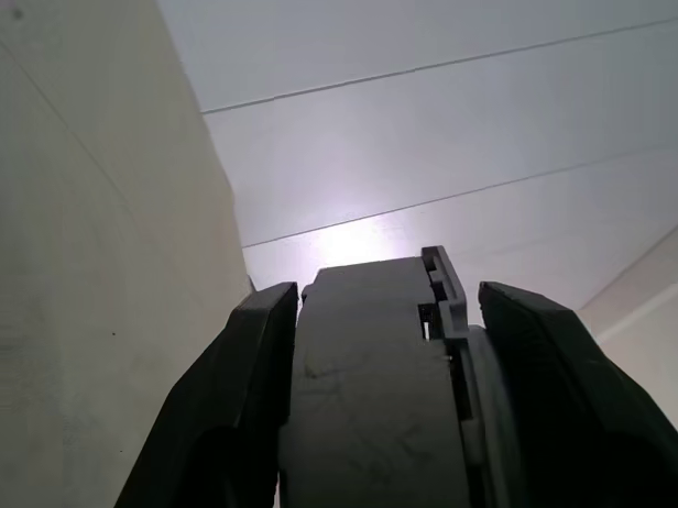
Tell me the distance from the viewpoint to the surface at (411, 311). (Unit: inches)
3.3in
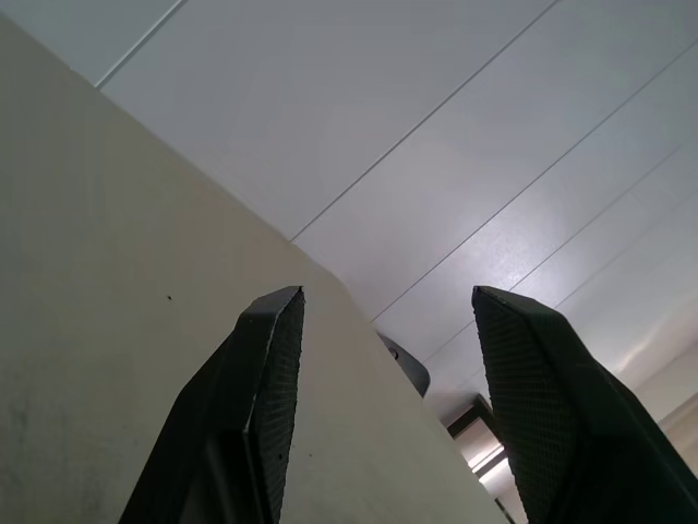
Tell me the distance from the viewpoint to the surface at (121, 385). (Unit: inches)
6.9in
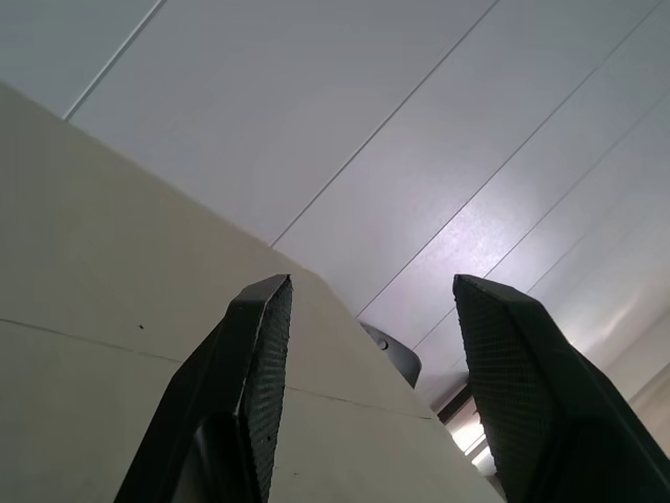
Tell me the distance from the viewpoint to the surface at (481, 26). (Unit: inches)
30.2in
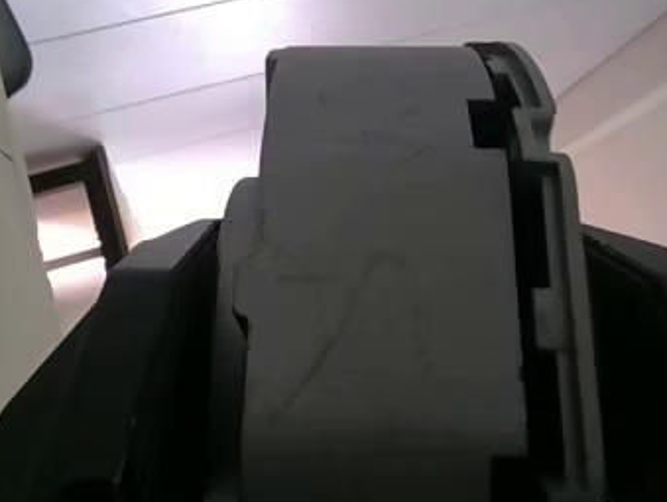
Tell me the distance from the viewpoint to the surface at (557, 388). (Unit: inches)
3.0in
